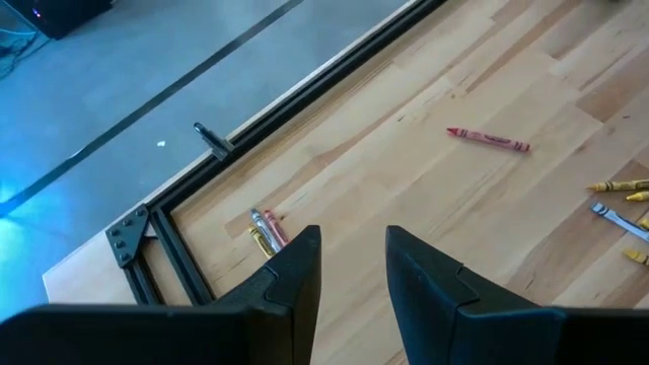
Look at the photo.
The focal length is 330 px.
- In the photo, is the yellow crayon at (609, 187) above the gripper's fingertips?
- yes
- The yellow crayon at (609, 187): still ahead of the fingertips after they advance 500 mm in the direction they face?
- no
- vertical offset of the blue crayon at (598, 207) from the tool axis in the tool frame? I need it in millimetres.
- down: 79 mm
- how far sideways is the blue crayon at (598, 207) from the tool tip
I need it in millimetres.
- right: 267 mm
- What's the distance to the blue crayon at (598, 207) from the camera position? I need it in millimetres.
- approx. 332 mm
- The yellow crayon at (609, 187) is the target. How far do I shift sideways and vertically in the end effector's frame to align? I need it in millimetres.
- right: 283 mm / down: 61 mm
